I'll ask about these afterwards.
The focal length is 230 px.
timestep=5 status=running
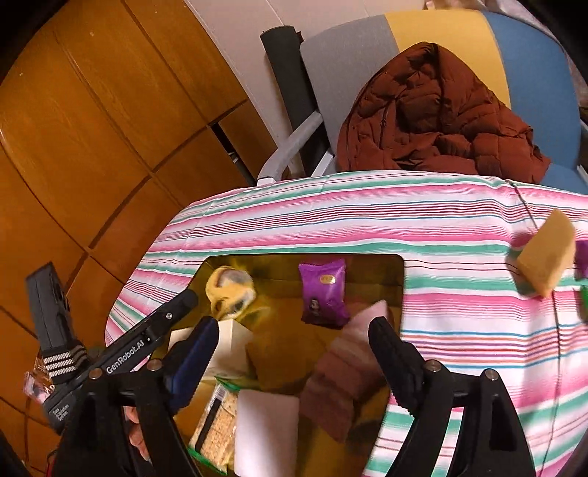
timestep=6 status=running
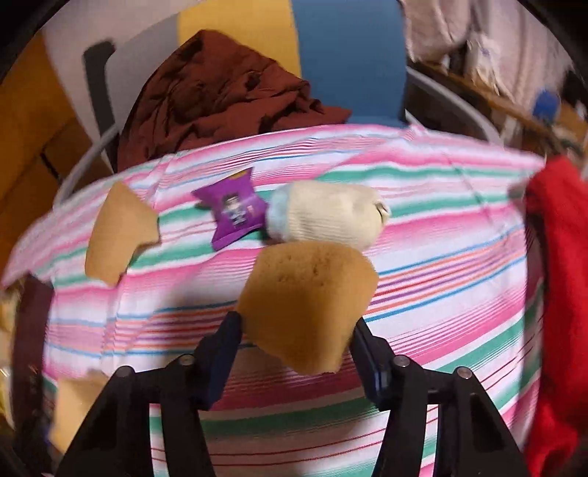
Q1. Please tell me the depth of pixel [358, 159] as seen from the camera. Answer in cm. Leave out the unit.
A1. 20.2

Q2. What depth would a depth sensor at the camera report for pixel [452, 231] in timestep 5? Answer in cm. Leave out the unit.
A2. 21.7

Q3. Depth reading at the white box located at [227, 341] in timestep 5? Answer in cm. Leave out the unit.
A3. 19.7

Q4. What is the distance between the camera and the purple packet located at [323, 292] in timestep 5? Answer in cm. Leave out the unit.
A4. 21.4

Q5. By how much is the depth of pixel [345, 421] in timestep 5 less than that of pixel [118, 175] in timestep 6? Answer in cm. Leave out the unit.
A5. 13.6

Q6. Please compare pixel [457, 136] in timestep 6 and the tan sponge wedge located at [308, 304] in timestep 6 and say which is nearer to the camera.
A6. tan sponge wedge located at [308, 304] in timestep 6

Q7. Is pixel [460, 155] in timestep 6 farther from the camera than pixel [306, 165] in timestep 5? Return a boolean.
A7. False

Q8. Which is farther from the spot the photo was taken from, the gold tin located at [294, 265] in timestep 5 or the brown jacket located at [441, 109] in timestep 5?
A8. brown jacket

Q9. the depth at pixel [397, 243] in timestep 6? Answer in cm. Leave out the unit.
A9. 16.0

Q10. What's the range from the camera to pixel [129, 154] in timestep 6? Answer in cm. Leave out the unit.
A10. 56.5

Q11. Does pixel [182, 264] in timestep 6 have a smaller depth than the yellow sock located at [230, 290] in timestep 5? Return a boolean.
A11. True

